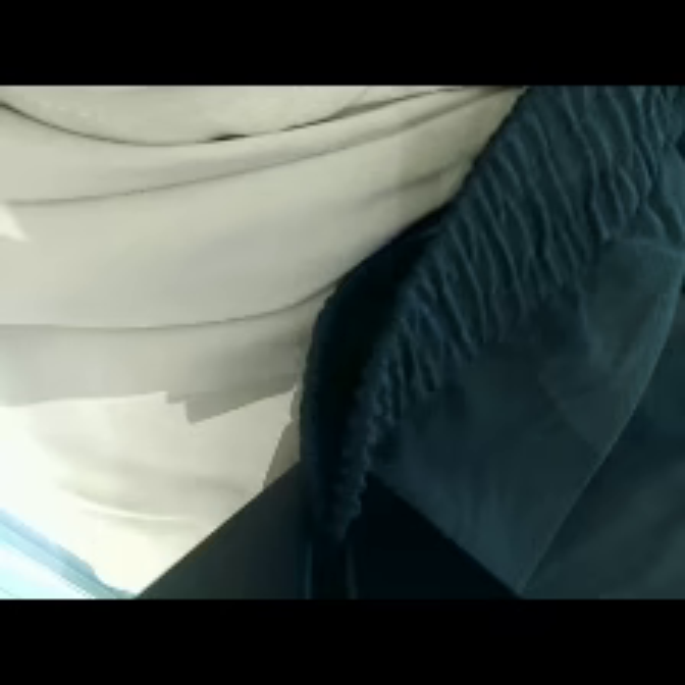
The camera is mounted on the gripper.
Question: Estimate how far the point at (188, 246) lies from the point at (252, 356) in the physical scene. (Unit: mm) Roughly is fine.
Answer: 35

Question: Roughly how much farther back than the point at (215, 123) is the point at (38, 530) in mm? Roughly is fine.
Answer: 56

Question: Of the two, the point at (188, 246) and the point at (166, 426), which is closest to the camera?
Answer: point at (188, 246)

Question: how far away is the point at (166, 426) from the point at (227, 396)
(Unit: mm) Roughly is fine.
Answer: 17

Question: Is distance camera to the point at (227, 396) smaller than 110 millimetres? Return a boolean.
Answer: False

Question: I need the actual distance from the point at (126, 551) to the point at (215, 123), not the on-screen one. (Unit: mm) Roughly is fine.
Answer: 120

